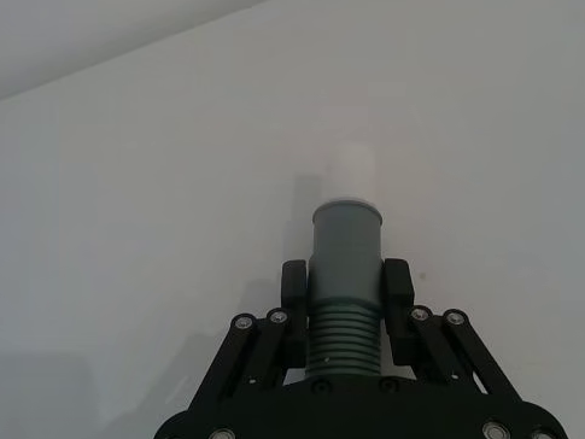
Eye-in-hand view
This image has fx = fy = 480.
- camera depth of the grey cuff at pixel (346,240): 6.4 inches.
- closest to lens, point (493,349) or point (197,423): Point (197,423).
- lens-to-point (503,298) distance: 6.9 inches.
